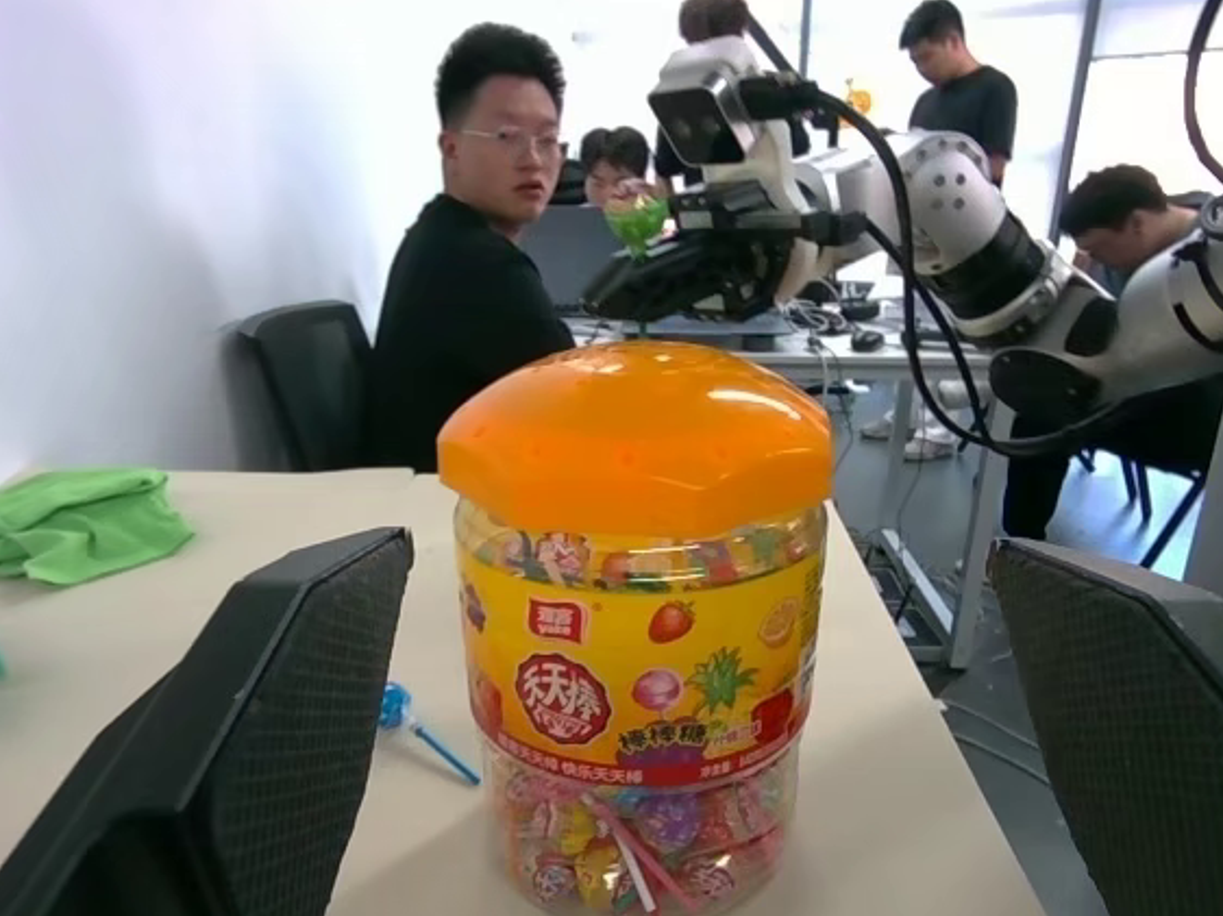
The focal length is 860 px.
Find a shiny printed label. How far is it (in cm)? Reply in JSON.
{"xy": [634, 679], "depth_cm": 26.4}
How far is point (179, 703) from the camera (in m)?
0.06
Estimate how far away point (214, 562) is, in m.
0.65
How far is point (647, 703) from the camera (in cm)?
26.7
